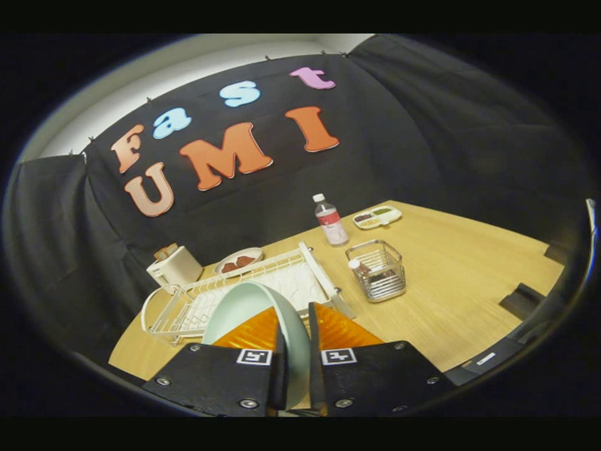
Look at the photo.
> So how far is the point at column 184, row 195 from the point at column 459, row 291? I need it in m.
0.961
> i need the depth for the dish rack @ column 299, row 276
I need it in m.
0.476
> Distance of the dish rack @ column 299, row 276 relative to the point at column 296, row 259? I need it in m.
0.103
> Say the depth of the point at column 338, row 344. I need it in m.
0.080
